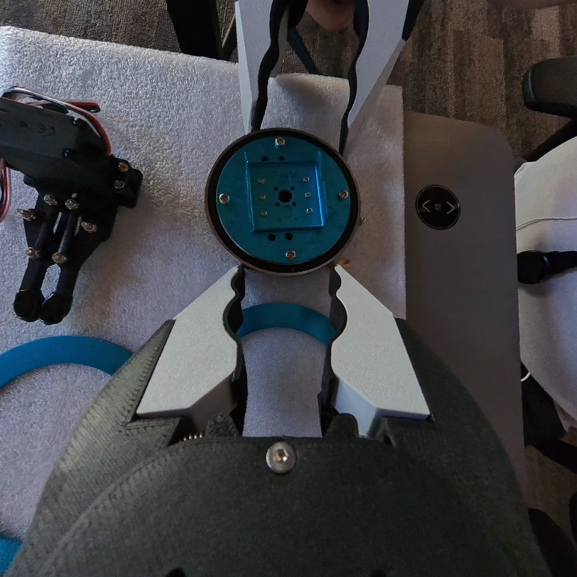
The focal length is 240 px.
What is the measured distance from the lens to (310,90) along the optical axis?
0.177m

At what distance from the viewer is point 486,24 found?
112.0 centimetres

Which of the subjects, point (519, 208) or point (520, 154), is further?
point (520, 154)

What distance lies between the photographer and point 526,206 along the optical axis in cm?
24.7

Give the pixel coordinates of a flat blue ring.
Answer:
(284,318)

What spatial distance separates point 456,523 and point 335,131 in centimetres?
20.5

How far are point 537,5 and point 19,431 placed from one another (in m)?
0.564

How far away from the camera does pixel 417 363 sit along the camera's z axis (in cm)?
7.5

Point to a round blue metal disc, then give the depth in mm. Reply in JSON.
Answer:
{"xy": [282, 199], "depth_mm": 148}

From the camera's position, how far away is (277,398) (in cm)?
14.8

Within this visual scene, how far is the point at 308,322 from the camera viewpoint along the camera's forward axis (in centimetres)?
15.4

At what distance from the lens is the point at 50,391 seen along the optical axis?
136 millimetres

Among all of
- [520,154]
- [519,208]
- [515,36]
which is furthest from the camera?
[515,36]

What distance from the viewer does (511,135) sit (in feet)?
3.494

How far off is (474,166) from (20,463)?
349mm

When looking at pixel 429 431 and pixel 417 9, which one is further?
pixel 417 9

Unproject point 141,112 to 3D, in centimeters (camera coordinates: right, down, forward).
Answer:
(-9.8, -11.7, 16.1)

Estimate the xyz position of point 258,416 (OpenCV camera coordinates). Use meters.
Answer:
(-0.018, 0.077, 0.146)

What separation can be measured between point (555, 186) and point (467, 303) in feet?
0.566
